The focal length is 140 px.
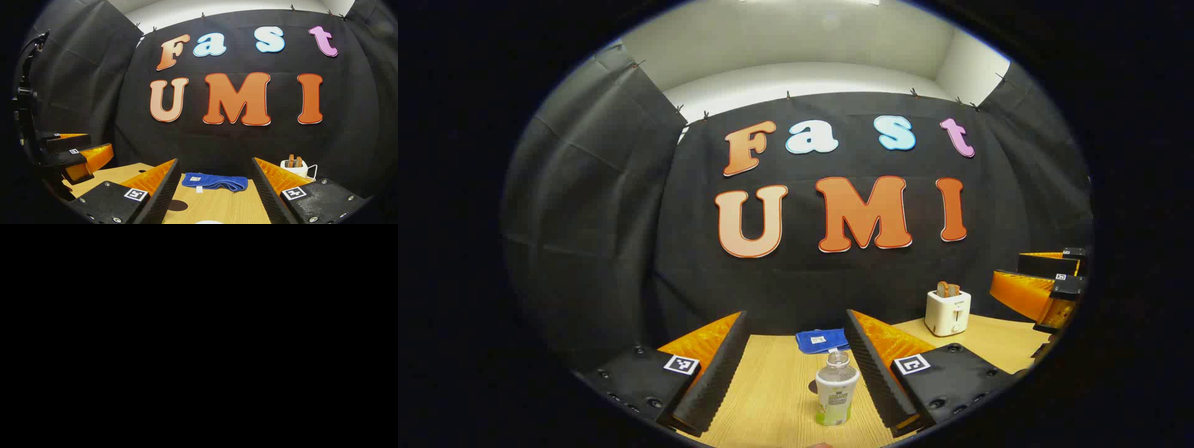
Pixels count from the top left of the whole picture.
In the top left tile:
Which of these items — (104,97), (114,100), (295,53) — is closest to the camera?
(295,53)

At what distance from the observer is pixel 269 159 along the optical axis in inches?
24.30

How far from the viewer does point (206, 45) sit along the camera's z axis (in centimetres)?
86.2

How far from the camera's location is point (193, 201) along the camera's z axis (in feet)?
1.541

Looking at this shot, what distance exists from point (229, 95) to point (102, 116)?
93.2 centimetres

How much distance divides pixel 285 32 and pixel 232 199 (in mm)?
1129

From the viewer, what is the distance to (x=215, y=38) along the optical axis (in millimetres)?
846

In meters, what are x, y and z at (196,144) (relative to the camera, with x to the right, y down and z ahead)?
(-0.018, 0.215, 0.770)

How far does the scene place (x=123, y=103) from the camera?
102.3 centimetres

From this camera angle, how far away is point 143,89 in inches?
38.59

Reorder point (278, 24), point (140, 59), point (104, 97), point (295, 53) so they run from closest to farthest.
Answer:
point (295, 53) → point (278, 24) → point (104, 97) → point (140, 59)

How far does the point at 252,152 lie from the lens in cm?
65.5

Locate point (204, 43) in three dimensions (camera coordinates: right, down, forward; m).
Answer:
(0.030, -0.552, 0.873)

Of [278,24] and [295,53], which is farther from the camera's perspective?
[278,24]

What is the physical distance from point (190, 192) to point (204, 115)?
0.477 meters

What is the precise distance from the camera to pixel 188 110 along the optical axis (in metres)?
0.810

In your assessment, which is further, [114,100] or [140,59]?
[140,59]

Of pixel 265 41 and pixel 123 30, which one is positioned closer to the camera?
pixel 265 41

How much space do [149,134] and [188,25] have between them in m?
1.066

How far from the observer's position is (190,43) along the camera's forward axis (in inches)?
36.53

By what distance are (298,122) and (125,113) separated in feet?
3.838

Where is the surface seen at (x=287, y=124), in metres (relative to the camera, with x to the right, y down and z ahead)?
(0.438, 0.084, 0.585)

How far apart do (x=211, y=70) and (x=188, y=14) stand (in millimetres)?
963
